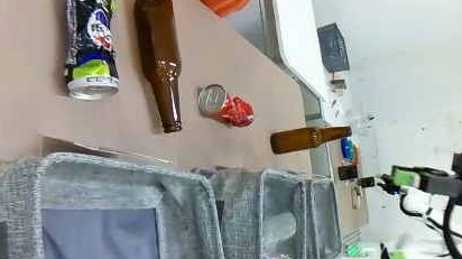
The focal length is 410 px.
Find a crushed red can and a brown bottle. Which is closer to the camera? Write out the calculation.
Crushed red can: pixel (216, 104), depth: about 66.4 cm
Brown bottle: pixel (159, 54), depth: about 51.5 cm
Depths: 51.5 < 66.4
Closer to the camera: brown bottle
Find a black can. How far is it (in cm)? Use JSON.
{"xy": [90, 71], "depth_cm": 38.8}
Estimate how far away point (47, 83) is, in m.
0.377
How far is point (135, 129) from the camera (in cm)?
50.7
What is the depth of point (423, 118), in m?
3.522
